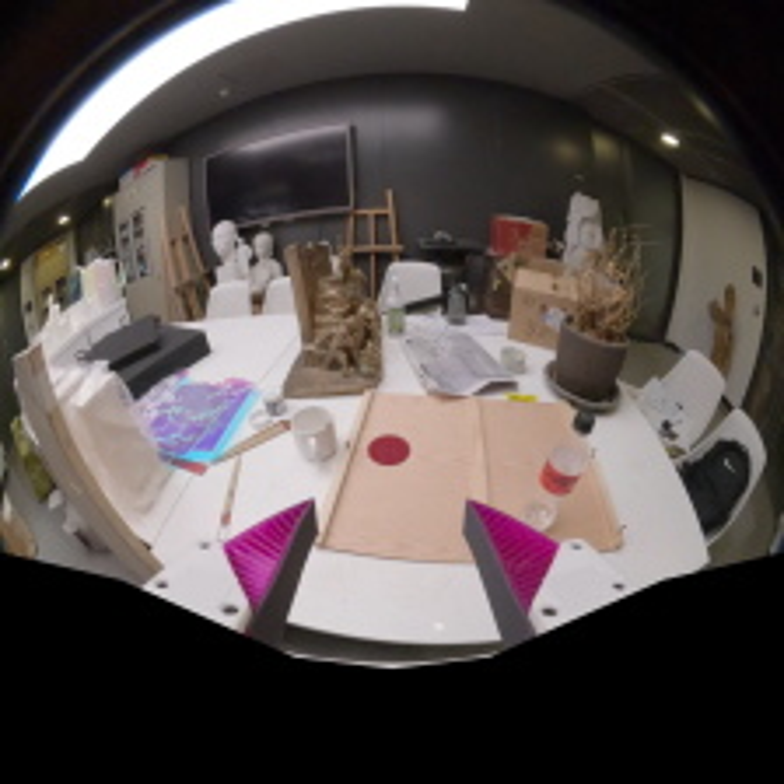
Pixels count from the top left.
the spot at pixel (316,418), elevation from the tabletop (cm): 5.8
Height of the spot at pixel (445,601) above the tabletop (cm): 0.0
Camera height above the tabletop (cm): 46.6
